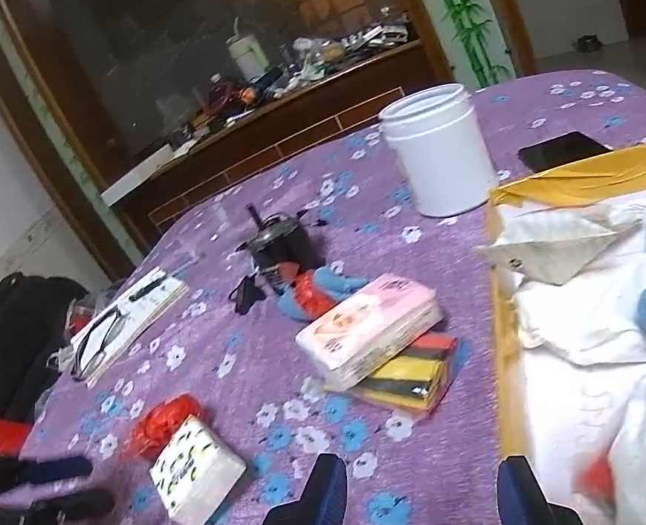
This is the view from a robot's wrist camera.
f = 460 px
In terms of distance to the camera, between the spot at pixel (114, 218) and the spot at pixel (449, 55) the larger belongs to the spot at pixel (114, 218).
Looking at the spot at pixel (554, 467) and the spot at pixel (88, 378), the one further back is the spot at pixel (88, 378).
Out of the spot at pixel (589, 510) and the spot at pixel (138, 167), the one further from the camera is the spot at pixel (138, 167).
